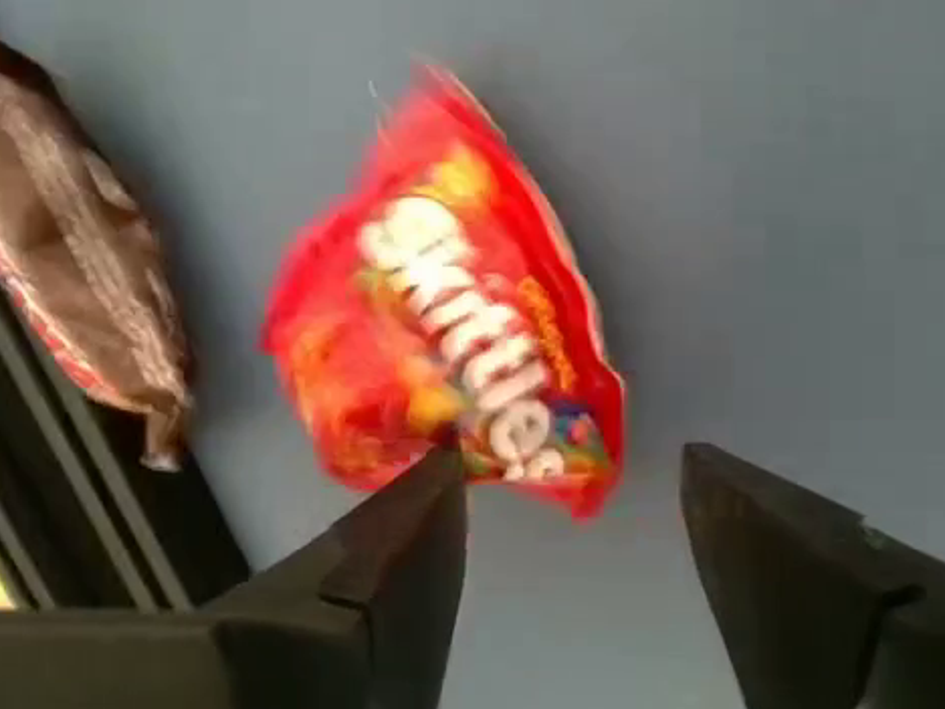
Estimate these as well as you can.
[request] Keeping the dark maroon candy pack at [53, 223] where it is, which way must the red candy pack at [457, 374] be moved to reach it, right or left?
[reply] left
[request] The dark maroon candy pack at [53, 223] is the goal: which vertical direction on screen gets the red candy pack at [457, 374] there?
[reply] up
